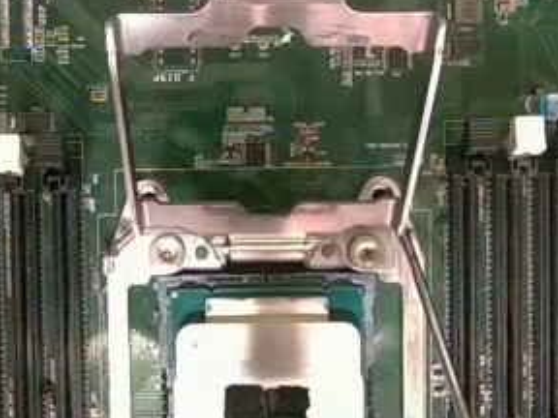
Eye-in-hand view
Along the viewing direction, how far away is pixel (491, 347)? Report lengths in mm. 191
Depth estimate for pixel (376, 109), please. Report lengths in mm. 185
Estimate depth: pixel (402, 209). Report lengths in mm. 182
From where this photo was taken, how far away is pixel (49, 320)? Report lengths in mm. 186
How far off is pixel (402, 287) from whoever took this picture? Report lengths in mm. 188
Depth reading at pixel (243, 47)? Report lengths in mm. 180
